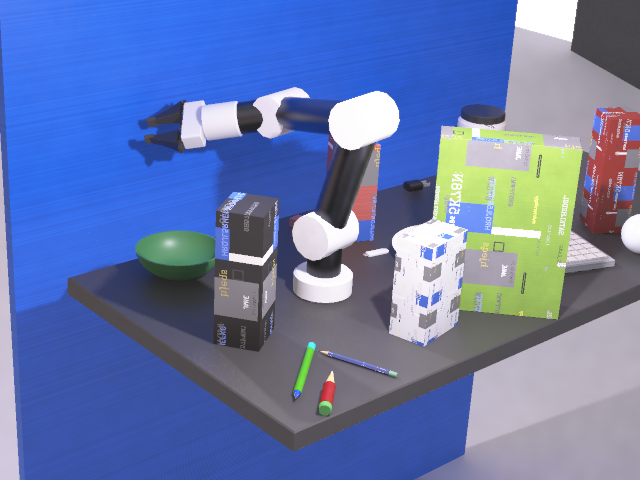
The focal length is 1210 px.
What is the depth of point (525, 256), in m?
1.765
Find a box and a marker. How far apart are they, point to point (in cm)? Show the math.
Box: at (245, 270), depth ~ 161.9 cm
Marker: at (327, 396), depth ~ 153.1 cm
Difference in the image plane ~ 19.1 cm
Depth difference = 161.9 - 153.1 = 8.8 cm
Distance = sqrt(difference in the image plane**2 + depth difference**2) = sqrt(19.1**2 + 8.8**2) = 21.0 cm
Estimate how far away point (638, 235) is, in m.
2.005
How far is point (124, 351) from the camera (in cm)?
217.4
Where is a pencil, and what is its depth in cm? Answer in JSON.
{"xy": [360, 364], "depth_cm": 163.5}
